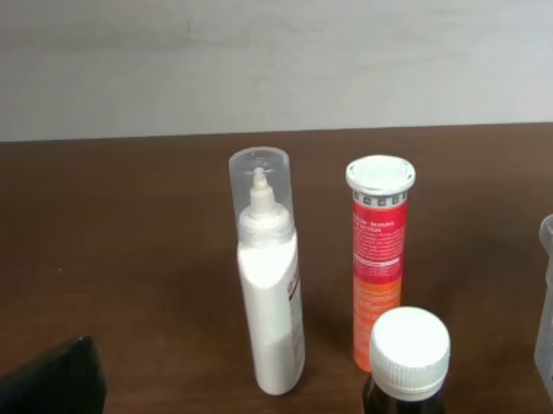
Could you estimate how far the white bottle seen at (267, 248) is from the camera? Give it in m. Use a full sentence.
The white bottle seen at (267, 248) lies at roughly 0.243 metres from the camera.
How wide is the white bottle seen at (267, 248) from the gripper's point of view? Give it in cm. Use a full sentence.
The white bottle seen at (267, 248) is approximately 2.9 centimetres in width.
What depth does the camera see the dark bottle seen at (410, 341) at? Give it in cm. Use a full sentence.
From where the picture was taken, the dark bottle seen at (410, 341) is about 17.5 centimetres away.
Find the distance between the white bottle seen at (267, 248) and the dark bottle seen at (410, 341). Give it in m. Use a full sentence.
From the white bottle seen at (267, 248) to the dark bottle seen at (410, 341) it is 0.096 metres.
